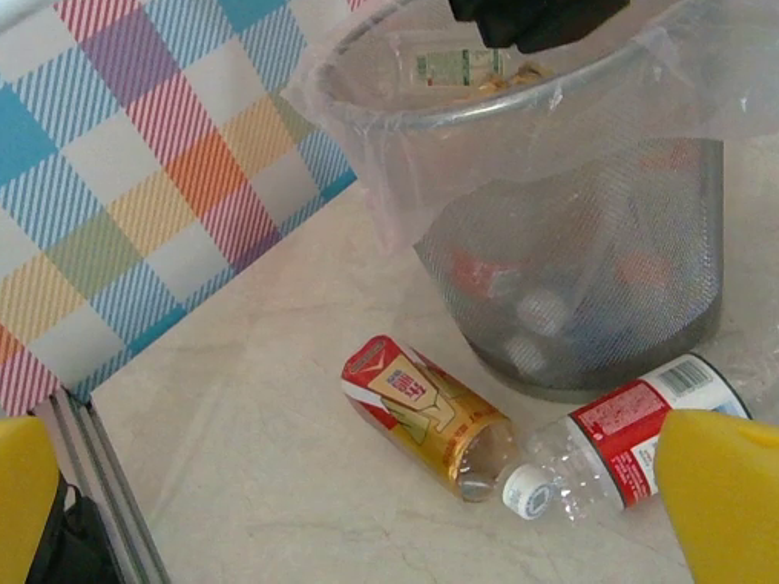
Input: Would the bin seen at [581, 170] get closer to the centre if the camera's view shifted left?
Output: No.
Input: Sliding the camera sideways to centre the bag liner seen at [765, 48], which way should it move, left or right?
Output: Right.
